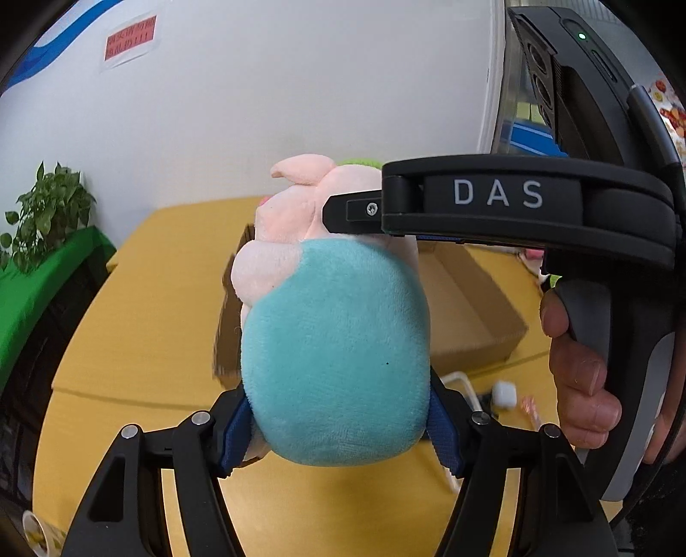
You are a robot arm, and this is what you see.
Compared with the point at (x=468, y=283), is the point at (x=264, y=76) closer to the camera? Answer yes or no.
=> no
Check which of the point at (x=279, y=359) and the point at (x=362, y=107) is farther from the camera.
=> the point at (x=362, y=107)
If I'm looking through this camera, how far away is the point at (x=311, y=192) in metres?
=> about 0.105 m
